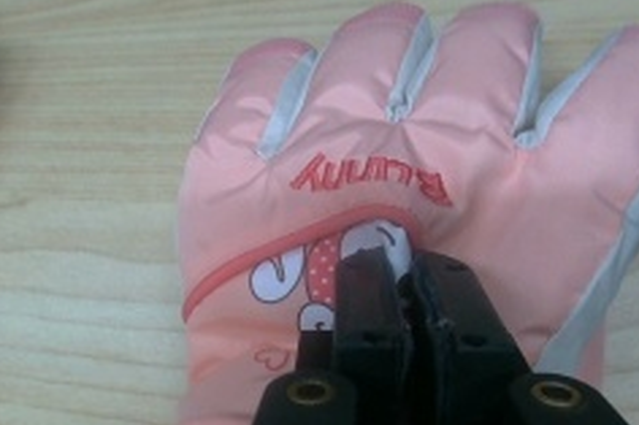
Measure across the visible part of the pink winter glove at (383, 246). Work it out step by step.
True size ≈ 8.9 cm
Opposite edges: (179, 221), (620, 276)
Size in pixels = √((620 - 179)² + (276 - 221)²) = 444 px
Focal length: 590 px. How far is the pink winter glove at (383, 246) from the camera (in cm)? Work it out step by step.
Depth = focal length · true size / size in pixels = 590 · 8.9 / 444 = 11.8 cm
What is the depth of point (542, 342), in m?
0.106
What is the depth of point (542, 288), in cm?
10.9
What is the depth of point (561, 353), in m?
0.107
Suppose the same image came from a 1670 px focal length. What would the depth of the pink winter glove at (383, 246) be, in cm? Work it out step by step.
Depth = focal length · true size / size in pixels = 1670 · 8.9 / 444 = 33.5 cm
